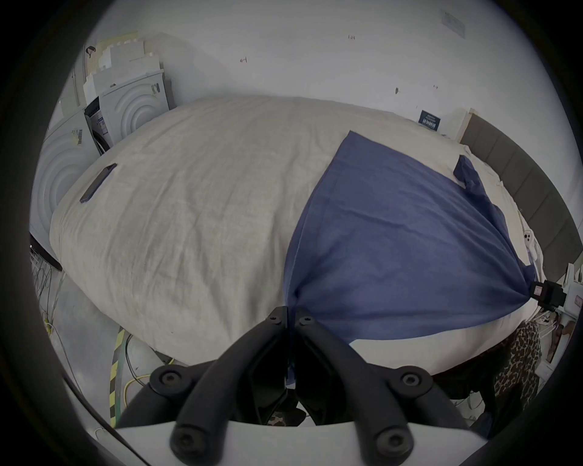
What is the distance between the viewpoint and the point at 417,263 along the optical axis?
0.606 ft

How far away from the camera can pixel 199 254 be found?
0.18 metres

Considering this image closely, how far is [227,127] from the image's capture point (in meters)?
0.41

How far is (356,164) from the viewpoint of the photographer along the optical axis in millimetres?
302

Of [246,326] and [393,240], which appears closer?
[246,326]

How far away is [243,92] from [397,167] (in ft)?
3.69

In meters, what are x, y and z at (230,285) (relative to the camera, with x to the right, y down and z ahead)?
(-0.062, 0.053, 0.162)

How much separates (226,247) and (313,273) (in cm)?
10.2

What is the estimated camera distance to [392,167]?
310 millimetres

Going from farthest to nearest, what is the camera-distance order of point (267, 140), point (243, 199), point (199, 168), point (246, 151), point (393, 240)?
1. point (267, 140)
2. point (246, 151)
3. point (199, 168)
4. point (243, 199)
5. point (393, 240)

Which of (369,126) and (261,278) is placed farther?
(369,126)

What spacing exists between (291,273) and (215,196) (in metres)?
0.16

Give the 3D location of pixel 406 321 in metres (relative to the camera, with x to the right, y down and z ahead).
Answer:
(0.125, 0.095, 0.144)

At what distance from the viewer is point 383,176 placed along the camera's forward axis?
0.29 meters

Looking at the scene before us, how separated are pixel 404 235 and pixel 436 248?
63 mm

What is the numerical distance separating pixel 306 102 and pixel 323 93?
0.30 metres

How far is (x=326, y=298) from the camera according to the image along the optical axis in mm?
157

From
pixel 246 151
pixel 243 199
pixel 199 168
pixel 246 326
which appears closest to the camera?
pixel 246 326

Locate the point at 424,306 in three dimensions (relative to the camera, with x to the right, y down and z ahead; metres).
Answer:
(0.158, 0.087, 0.153)

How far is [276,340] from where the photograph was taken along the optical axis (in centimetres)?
7.2

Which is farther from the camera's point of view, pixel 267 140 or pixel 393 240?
pixel 267 140

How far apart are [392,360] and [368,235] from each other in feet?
0.50

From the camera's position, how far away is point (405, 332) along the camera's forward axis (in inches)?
5.53
